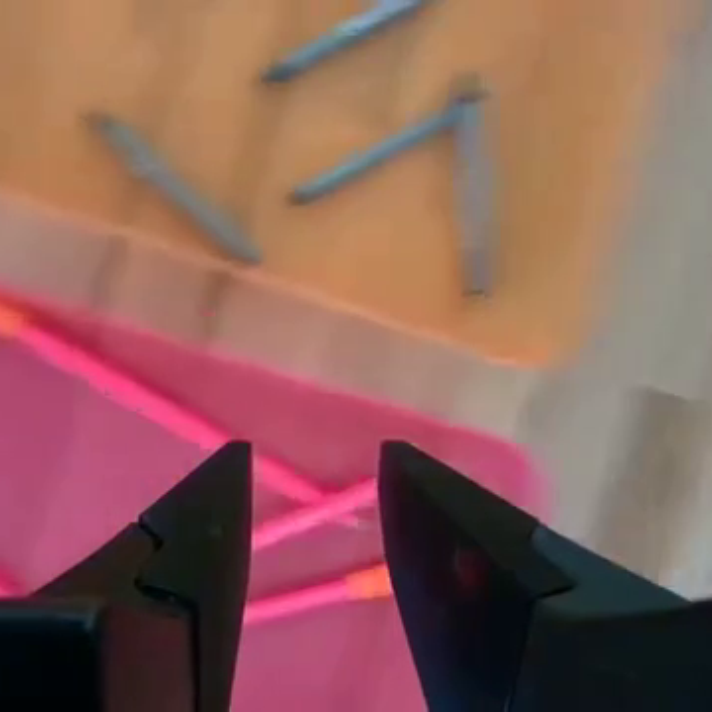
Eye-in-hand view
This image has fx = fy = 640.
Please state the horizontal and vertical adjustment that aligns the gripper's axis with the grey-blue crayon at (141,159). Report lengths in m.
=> Left 0.06m and up 0.04m.
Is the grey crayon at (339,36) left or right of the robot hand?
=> Right.
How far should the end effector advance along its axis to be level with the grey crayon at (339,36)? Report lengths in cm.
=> 18cm.
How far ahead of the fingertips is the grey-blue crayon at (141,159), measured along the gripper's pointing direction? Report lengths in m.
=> 0.16m.
